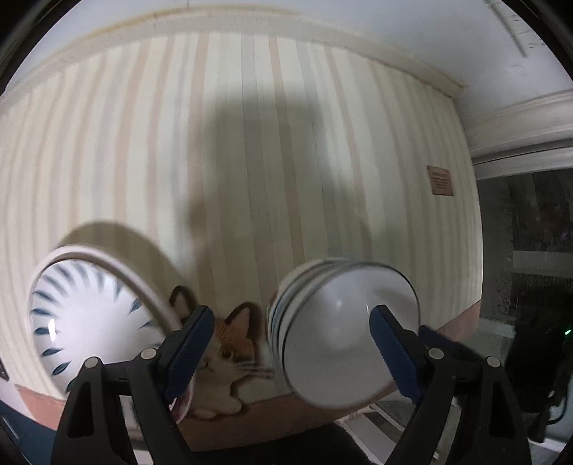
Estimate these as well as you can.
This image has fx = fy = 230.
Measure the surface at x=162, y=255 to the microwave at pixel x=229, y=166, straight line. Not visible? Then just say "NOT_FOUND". NOT_FOUND
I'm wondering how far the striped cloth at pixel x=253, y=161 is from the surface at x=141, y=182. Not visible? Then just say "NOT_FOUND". 4.4 in.
